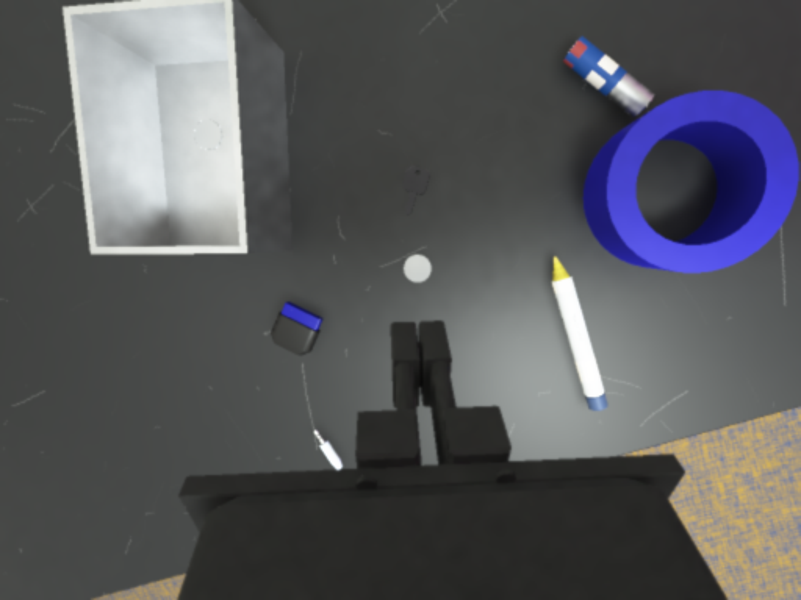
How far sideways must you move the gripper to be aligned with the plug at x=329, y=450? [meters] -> left: 0.064 m
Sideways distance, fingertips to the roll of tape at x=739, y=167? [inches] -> right: 8.9 in
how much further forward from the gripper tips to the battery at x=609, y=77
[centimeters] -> approx. 19.5 cm
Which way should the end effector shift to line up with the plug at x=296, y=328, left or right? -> left
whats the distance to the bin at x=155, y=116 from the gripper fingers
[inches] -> approx. 12.6 in
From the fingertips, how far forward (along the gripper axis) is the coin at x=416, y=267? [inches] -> approx. 6.7 in
